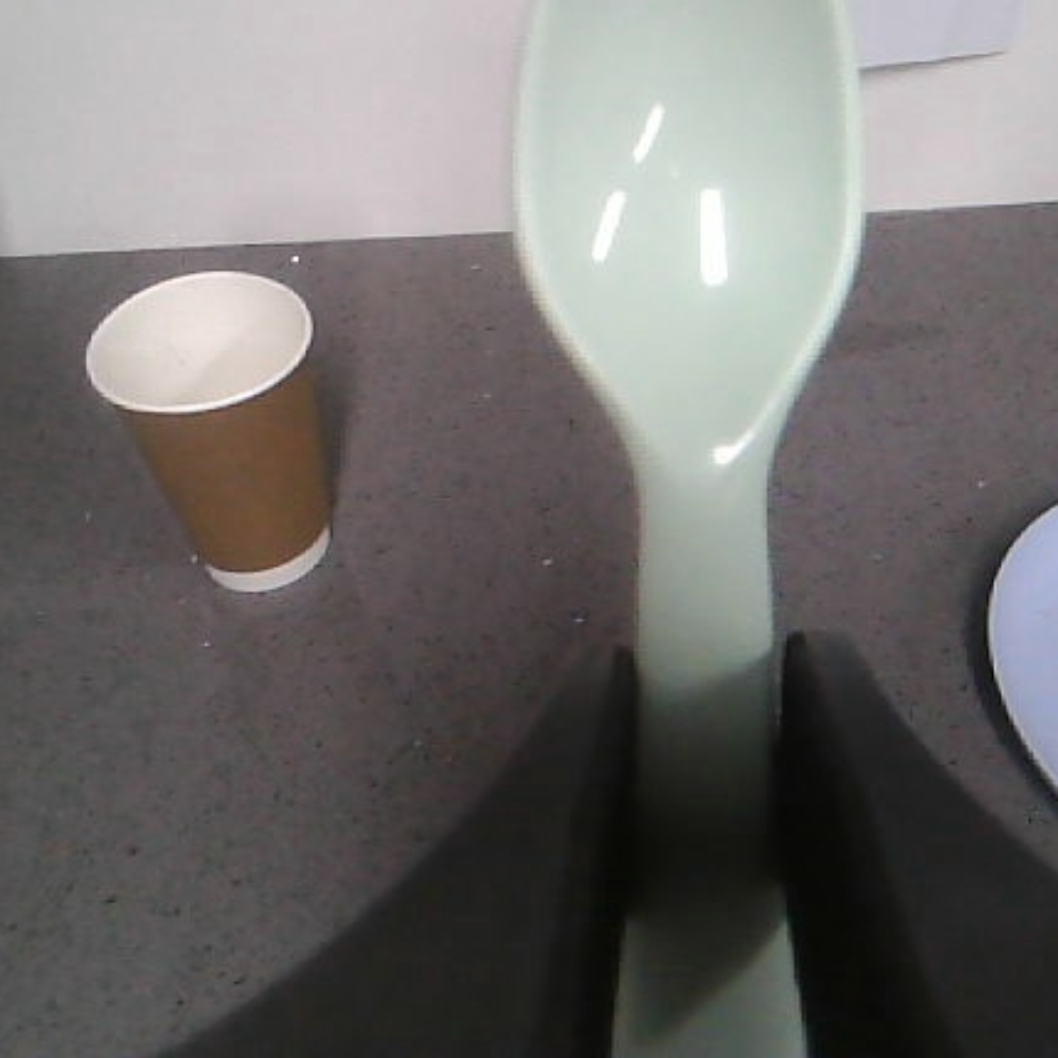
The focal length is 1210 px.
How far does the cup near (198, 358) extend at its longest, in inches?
5.5
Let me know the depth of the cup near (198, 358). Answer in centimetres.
53.5
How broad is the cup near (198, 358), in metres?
0.076
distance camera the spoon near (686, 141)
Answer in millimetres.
142
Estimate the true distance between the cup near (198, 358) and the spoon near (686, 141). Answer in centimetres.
45.1
